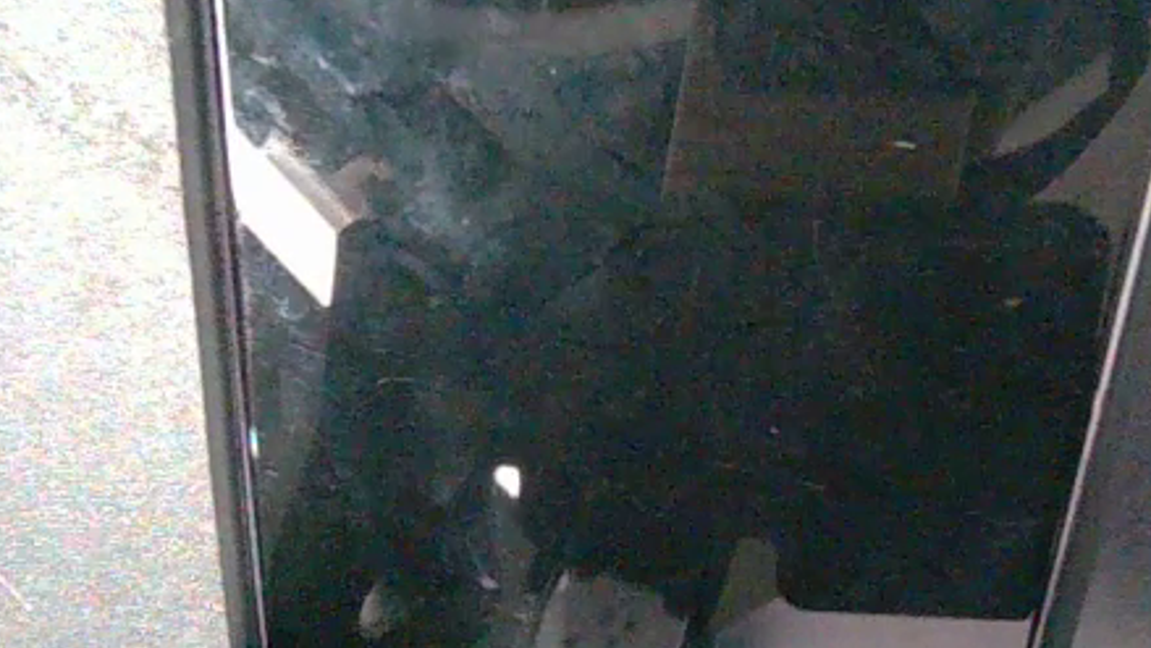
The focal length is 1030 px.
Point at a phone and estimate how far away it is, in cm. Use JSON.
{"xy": [677, 121], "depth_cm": 8.4}
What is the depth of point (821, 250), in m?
0.086
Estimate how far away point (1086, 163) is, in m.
0.085
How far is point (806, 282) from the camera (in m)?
0.087
